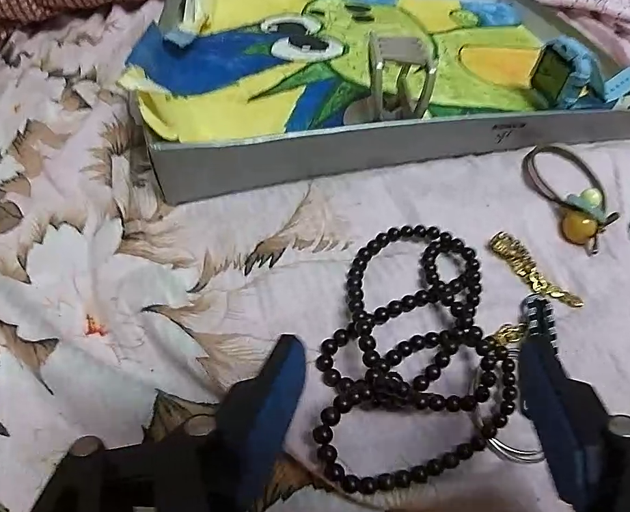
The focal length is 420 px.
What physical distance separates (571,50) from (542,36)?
0.16 meters

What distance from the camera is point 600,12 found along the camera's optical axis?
1.164ft

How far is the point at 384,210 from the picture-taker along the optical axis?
18.9cm

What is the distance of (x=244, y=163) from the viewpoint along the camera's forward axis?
0.18 metres

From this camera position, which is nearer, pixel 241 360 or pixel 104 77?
pixel 241 360

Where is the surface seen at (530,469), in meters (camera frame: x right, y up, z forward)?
(0.069, -0.075, 0.117)

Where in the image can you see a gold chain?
(533, 271)

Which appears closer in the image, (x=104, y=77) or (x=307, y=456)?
(x=307, y=456)

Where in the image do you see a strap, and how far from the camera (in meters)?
(564, 76), 0.217 meters

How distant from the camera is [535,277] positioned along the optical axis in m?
0.17

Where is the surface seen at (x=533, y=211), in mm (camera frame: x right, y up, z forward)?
(110, 22, 192)

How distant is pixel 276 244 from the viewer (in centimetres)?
17.5

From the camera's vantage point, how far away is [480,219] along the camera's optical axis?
18.8 centimetres

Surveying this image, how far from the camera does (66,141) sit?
211 millimetres

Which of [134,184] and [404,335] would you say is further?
[134,184]

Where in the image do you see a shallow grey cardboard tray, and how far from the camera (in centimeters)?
[338, 158], 19.4 centimeters

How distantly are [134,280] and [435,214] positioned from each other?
0.14 meters

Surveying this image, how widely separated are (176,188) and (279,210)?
0.05 meters

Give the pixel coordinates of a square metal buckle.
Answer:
(400,83)

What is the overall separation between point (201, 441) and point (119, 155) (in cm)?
16.3

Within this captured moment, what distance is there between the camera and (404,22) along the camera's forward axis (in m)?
0.32

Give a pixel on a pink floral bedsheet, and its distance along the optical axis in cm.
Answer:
(65,253), 17.1 cm
